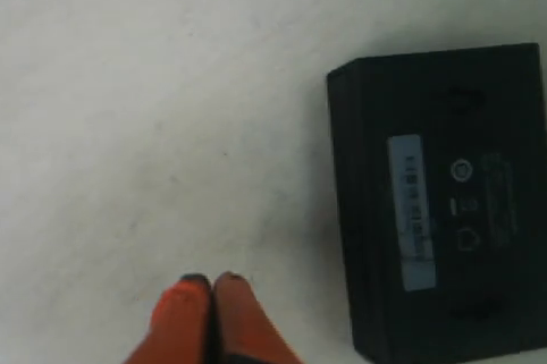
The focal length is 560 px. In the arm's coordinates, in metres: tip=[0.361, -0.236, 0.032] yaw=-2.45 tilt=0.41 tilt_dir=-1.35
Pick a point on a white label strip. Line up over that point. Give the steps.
White label strip: pixel (412, 211)
Where the gripper would land: (191, 282)
Error right in the picture ≈ 0.053 m
Error up in the picture ≈ 0.020 m
Picture right, in the arm's axes = (cos(yaw), sin(yaw)) = (cos(-2.45), sin(-2.45)) = (-0.770, -0.638)
Picture up, in the arm's axes = (-sin(yaw), cos(yaw)) = (0.638, -0.770)
Move = error right × picture right + error up × picture up = 0.053 × (-0.770, -0.638) + 0.020 × (0.638, -0.770) = (-0.028, -0.049) m
New position = tip + move = (0.361, -0.236) + (-0.028, -0.049) = (0.333, -0.285) m
Distance to move = √((-0.028)² + (-0.049)²) = 0.056 m
Already lined up (within 0.02 m)? 0.056 ≥ 0.02, so no
